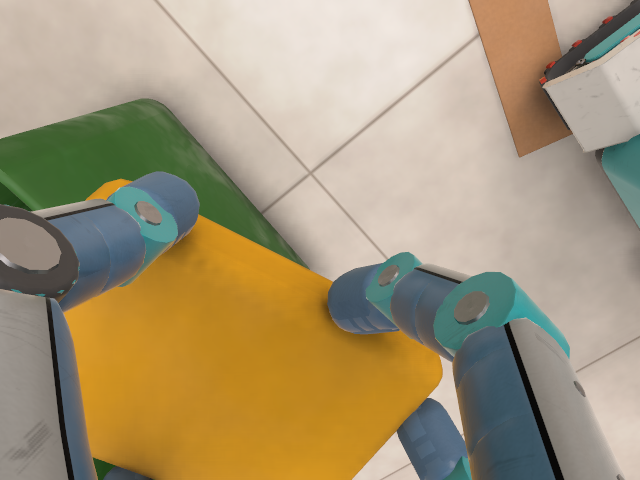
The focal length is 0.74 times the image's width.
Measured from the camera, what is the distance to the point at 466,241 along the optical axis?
755 millimetres

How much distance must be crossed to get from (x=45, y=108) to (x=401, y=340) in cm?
70.5

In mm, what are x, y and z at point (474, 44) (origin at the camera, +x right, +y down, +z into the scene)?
(203, -257, 629)

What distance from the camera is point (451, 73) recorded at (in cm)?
64.5

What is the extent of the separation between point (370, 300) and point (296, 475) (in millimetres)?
71

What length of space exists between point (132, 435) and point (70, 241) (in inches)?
3.40

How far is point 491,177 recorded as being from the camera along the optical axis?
709mm

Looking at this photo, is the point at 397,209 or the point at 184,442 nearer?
the point at 184,442

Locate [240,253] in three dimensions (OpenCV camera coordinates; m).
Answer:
(-0.019, 0.003, 0.117)

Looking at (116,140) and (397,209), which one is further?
(397,209)

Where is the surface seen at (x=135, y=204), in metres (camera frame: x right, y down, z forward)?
(-0.033, -0.006, 0.086)

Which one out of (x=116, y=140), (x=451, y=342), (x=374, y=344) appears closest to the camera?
(x=451, y=342)

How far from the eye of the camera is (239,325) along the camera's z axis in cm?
11.5

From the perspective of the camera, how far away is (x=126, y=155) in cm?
47.0

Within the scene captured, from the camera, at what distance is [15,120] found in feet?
2.20

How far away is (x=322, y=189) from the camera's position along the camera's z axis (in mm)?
717

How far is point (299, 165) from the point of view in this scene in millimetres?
701

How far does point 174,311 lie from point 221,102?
594mm

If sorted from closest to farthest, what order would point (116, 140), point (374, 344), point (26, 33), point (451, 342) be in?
point (451, 342)
point (374, 344)
point (116, 140)
point (26, 33)

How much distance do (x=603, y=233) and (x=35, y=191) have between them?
766 mm

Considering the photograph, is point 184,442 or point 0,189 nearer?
point 184,442

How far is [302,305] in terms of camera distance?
11.5cm

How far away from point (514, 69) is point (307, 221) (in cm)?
35.7
